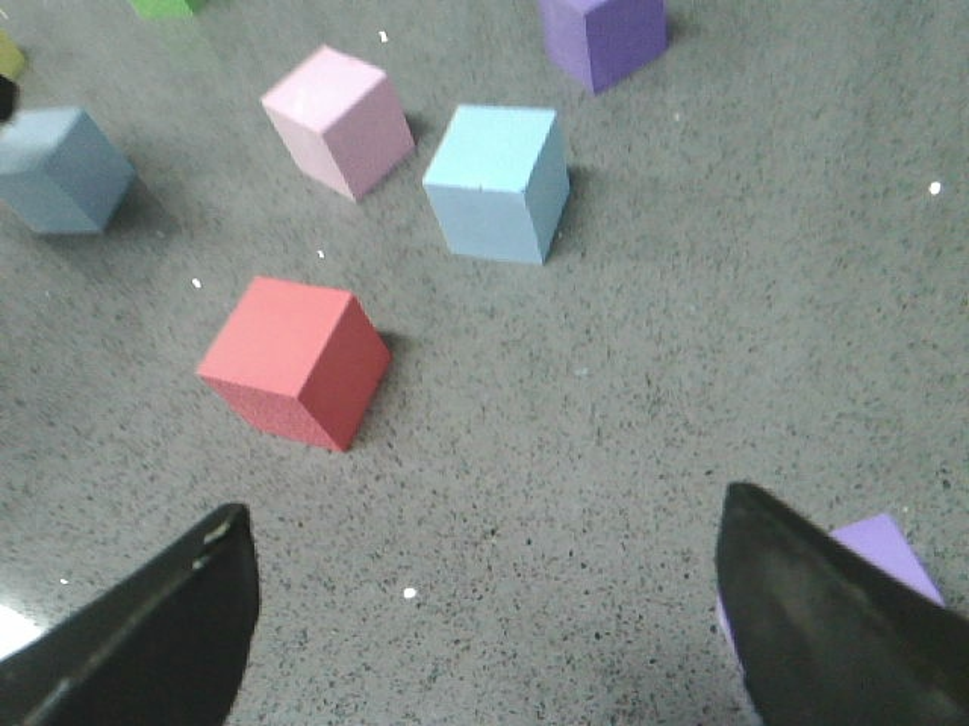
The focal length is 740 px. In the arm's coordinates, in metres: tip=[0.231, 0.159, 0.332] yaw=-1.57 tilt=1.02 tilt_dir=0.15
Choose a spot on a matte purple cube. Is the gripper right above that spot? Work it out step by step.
Matte purple cube: at (597, 38)
Where the gripper would land: below the image
Error right in the image ≈ 0.033 m
Error up in the image ≈ 0.392 m
Image right, in the arm's axes = (cos(yaw), sin(yaw)) = (cos(-1.57), sin(-1.57)) = (0.001, -1.000)
Image up, in the arm's axes = (-sin(yaw), cos(yaw)) = (1.000, 0.001)
Move = error right × image right + error up × image up = 0.033 × (0.001, -1.000) + 0.392 × (1.000, 0.001) = (0.392, -0.033) m
Goal = tip + move = (0.231, 0.159) + (0.392, -0.033) = (0.623, 0.126) m
Length of the move = √(0.392² + (-0.033)²) = 0.393 m
Lined up (within 0.02 m)? 0.393 ≥ 0.02, so no
